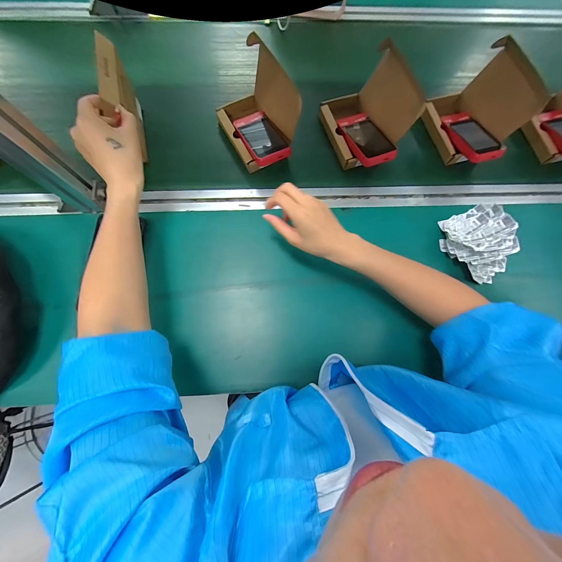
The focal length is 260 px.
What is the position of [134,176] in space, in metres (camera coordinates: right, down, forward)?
(-0.194, -0.138, 0.338)

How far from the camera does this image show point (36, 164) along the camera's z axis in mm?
324

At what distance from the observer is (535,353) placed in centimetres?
24.3

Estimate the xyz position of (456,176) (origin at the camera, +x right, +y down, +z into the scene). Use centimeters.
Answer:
(35.1, -21.0, 51.0)

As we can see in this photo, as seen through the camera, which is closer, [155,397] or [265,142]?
[155,397]

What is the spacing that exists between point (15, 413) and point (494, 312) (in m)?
0.677

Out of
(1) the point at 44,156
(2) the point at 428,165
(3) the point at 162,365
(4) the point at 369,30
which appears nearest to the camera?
(3) the point at 162,365

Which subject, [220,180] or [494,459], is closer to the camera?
[494,459]

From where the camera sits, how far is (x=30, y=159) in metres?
0.316

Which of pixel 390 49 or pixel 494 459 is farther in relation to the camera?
pixel 390 49

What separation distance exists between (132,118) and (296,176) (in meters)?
0.268

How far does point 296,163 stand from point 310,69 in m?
0.337

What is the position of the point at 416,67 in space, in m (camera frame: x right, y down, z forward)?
(0.549, -0.863, 1.034)

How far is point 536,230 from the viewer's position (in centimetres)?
59.4

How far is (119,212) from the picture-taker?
0.319m

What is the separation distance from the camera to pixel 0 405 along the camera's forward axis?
1.182 feet

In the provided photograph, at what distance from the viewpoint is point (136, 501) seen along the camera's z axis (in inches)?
6.30

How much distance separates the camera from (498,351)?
25.9 cm

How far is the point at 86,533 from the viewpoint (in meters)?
0.154

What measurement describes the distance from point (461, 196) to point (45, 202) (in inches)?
30.64

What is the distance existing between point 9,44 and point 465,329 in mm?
949

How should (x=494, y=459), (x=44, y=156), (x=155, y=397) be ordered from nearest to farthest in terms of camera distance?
(x=494, y=459), (x=155, y=397), (x=44, y=156)

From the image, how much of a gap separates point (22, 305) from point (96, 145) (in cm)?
25.7
